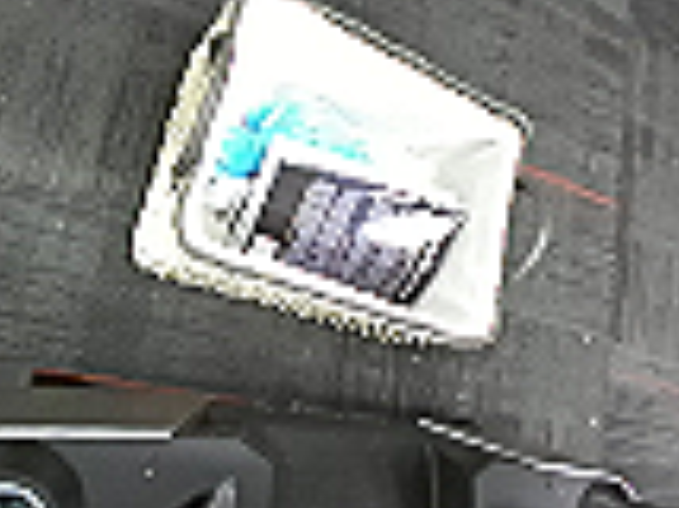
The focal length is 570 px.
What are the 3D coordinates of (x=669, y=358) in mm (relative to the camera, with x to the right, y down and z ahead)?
(616, 197, 1096)

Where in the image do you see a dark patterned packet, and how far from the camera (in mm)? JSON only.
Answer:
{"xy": [358, 231], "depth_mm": 657}

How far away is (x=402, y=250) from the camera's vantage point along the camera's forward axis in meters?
0.690

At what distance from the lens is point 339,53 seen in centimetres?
63.1

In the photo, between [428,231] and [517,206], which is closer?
[428,231]

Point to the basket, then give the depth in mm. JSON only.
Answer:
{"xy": [333, 168], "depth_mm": 608}

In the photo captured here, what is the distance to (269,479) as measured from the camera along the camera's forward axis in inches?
16.27

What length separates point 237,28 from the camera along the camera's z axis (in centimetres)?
54.7

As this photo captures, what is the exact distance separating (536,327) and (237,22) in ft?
2.185

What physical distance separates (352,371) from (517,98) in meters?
0.551

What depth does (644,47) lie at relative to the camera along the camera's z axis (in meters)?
1.179

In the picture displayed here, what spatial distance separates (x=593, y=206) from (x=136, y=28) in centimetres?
80.9

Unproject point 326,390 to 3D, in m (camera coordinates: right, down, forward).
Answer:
(-0.017, 0.179, 0.740)

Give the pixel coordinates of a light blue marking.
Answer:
[269,130]

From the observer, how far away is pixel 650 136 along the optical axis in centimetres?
115.3

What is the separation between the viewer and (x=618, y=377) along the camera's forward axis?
3.344ft

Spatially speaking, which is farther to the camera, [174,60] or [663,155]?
[663,155]

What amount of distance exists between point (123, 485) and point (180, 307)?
0.314 meters

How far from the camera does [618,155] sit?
1.097 metres

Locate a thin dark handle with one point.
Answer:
[529,231]
